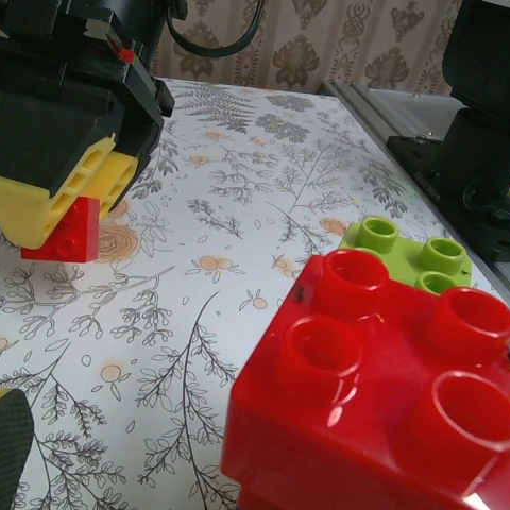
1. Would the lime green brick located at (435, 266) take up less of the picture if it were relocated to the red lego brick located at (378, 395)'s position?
no
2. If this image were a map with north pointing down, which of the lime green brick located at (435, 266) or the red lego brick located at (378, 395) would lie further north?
the red lego brick
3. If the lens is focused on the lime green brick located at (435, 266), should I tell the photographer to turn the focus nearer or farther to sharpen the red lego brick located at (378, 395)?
nearer
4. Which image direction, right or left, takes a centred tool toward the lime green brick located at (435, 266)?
right
